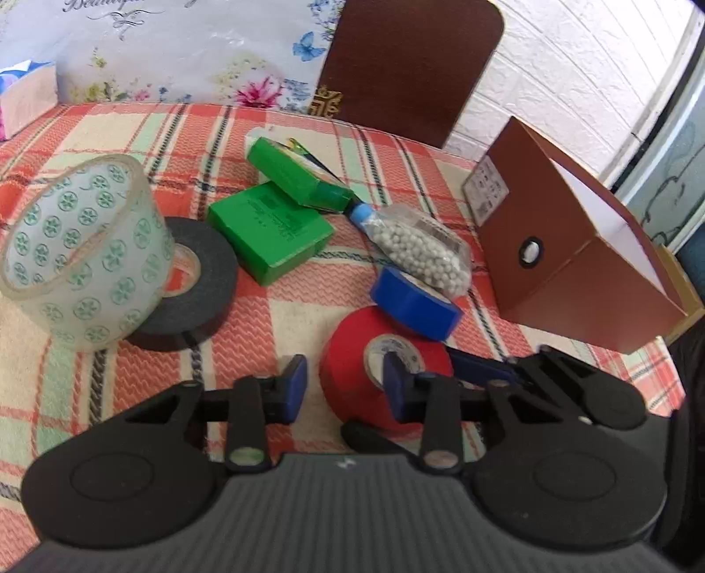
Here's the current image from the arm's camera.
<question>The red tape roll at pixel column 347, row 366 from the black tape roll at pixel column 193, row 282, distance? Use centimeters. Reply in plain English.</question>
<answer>Straight line: 8.5 cm.</answer>
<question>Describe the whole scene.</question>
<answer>Rolls of tape, green boxes and a clear bag of small white pellets are gathered on a checked tablecloth, with a brown box to the right. A black two-sided gripper is in the foreground. Behind the table are a floral-patterned surface, a dark brown panel and a white brick-patterned wall.</answer>
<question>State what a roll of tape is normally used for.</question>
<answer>Sticking or sealing things</answer>
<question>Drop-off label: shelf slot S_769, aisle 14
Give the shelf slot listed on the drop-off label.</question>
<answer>The shelf slot is S_769.</answer>
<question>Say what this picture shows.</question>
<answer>A black gripper reaches over a checked tablecloth holding several rolls of tape, small green boxes, a bag of white pellets and a brown box.</answer>
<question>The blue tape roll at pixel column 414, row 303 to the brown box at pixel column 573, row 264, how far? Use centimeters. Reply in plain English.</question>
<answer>My estimate is 12.8 cm.</answer>
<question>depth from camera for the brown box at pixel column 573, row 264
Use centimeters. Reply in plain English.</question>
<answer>Depth: 18.6 cm.</answer>
